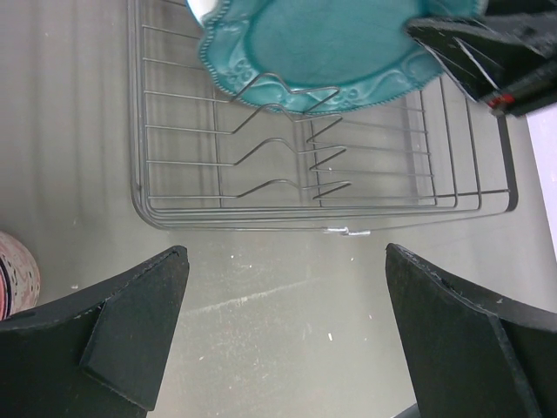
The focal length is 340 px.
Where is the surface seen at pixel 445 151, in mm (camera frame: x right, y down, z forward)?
(246, -89, 512)

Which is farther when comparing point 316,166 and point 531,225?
point 531,225

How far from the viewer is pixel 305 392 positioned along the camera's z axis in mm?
344

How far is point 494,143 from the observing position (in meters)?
0.589

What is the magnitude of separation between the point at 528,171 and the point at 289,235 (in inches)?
21.67

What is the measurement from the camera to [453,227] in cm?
50.1

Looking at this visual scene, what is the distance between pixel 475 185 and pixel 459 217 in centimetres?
7.3

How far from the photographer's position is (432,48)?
0.249 metres

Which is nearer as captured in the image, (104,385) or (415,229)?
(104,385)

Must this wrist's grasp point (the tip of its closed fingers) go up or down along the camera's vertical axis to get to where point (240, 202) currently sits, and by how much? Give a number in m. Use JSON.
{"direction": "up", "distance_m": 0.026}

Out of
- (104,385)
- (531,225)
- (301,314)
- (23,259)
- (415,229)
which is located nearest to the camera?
(104,385)

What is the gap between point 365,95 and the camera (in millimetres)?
318

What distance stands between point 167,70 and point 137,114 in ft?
0.174

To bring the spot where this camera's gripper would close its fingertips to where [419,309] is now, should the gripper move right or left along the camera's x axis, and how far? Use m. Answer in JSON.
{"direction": "right", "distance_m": 0.043}

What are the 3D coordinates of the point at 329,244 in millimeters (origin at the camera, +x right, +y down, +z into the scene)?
(52, 39, 382)

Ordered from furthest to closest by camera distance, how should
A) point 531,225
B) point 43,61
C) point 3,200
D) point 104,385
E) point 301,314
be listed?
point 531,225, point 301,314, point 43,61, point 3,200, point 104,385

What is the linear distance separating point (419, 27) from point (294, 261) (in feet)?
0.769

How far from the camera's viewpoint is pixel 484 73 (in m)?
0.234

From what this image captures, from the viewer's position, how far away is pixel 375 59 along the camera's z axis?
0.925ft

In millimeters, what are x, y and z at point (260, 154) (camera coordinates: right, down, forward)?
(-23, -57, 352)

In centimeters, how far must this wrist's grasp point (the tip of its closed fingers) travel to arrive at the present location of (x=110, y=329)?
7.8

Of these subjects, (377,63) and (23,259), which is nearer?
(23,259)

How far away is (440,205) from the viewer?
0.492 m

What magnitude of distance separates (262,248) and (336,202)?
0.110 metres

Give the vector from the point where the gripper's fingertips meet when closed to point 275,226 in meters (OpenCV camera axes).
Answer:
(-0.009, -0.001, 0.201)

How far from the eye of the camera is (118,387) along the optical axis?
3.55 inches

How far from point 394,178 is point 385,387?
256mm
